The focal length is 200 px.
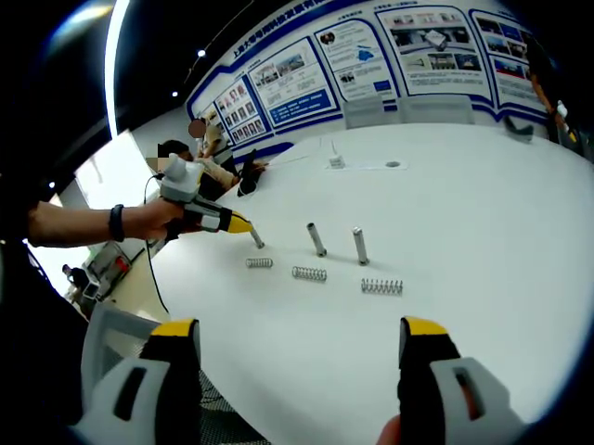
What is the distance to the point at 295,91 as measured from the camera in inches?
81.97

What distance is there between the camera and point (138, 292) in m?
2.01

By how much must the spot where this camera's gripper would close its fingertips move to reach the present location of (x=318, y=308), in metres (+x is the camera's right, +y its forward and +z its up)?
(0.019, 0.103, -0.036)

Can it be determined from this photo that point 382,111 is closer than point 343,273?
No

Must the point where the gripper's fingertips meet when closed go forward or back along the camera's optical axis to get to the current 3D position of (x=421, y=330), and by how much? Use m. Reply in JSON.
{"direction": "back", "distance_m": 0.047}

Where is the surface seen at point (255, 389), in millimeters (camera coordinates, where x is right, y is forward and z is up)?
(-50, 160, -180)

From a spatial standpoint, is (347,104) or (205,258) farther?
(347,104)

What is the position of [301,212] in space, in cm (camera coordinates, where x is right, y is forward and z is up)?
(0.1, 43.5, 3.7)

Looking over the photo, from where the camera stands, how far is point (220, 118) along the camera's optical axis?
3162mm

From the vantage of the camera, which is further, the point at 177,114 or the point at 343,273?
the point at 177,114

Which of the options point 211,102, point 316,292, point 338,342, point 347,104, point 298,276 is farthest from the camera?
point 211,102

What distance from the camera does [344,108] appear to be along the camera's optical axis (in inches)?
69.01

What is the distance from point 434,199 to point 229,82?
3.55 meters

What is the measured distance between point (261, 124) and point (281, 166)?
98.06 inches

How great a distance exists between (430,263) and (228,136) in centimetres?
405.0

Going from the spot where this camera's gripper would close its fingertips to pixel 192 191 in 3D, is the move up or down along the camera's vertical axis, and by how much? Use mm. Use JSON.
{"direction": "up", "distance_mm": 124}

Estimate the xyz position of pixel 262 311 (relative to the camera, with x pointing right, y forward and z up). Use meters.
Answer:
(-0.054, 0.254, -0.115)

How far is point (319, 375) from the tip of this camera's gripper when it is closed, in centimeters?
9.5

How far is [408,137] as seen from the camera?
0.61 metres

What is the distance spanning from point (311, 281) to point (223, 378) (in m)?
0.18

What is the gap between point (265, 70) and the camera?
202.5 cm

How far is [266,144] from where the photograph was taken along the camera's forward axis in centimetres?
302.9

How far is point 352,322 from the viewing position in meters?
0.20

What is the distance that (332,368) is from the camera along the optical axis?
16.0cm

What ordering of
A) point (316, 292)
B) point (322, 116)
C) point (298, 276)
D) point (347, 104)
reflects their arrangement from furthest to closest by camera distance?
point (322, 116)
point (347, 104)
point (298, 276)
point (316, 292)

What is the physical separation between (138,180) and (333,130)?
399.2 centimetres

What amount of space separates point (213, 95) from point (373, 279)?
412.5 cm
